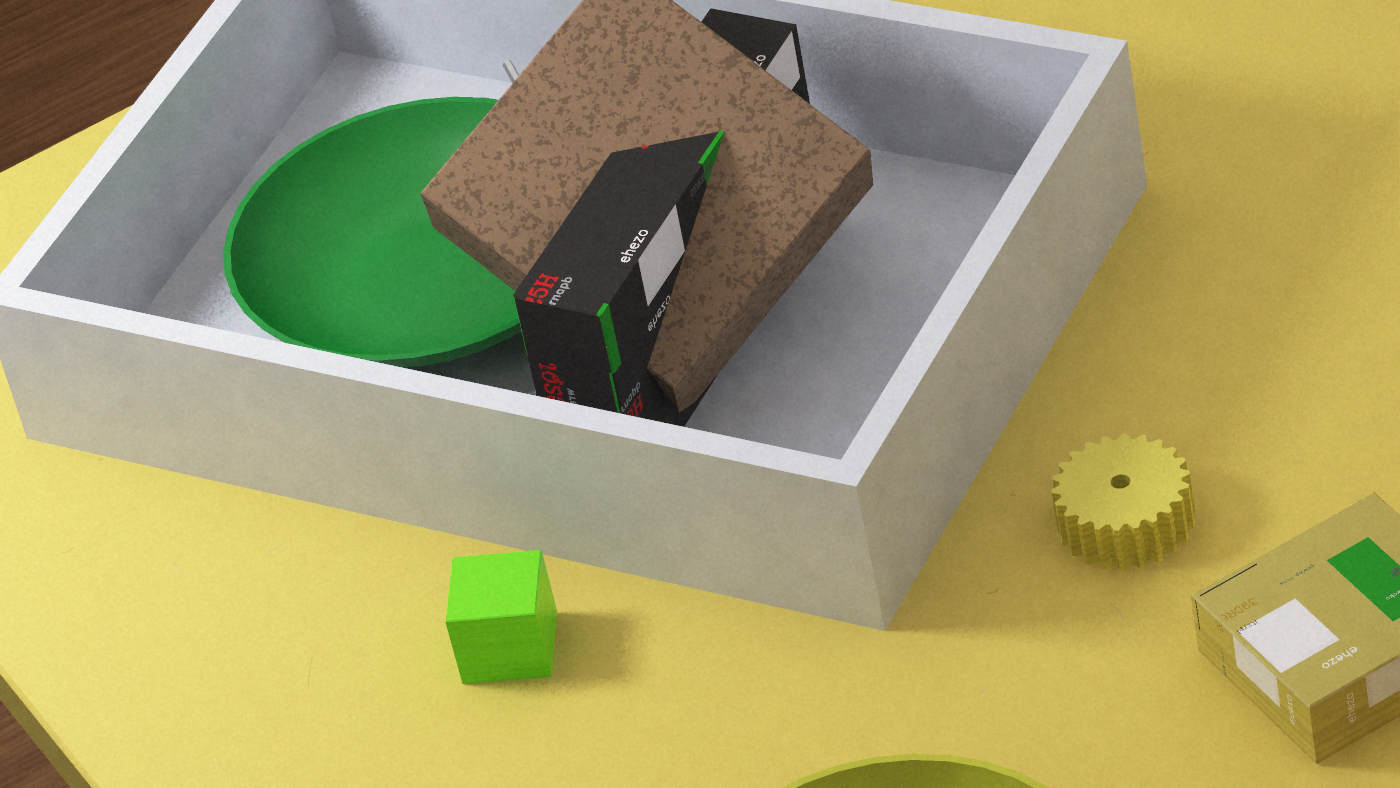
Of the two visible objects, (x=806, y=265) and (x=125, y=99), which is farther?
(x=125, y=99)

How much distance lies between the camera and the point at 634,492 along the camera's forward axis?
6.589 ft

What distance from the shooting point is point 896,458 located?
197.8 centimetres

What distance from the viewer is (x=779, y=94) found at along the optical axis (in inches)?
81.59

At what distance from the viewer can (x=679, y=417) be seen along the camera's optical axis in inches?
82.09

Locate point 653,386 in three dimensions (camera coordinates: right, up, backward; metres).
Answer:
(-0.018, 0.003, -2.058)

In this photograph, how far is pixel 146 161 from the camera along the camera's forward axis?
2178 millimetres

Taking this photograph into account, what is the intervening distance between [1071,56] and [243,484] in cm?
36.6

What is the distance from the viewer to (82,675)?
2052 mm

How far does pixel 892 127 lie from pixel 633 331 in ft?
0.668

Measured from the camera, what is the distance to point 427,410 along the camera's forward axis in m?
2.030

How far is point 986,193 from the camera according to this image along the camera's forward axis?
216.7 centimetres

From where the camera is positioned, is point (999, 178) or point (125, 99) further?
point (125, 99)

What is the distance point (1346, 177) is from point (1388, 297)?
74 mm

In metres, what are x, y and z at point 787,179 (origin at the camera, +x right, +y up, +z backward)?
(0.034, 0.082, -2.064)

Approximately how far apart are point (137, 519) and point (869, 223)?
0.316 m

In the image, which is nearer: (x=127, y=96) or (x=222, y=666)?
(x=222, y=666)
